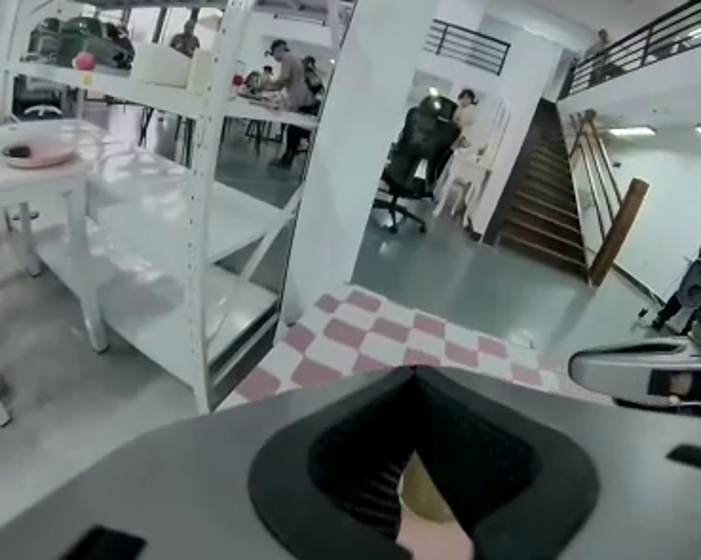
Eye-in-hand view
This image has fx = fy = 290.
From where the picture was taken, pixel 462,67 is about 4.62 m away.
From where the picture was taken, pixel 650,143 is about 2.66 m away.
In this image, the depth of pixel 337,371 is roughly 0.53 m.
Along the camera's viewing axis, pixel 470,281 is 1.96 m out.
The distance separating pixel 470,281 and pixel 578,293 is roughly 1.29 m.
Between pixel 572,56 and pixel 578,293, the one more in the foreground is pixel 578,293.
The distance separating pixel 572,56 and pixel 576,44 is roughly 0.36 m.
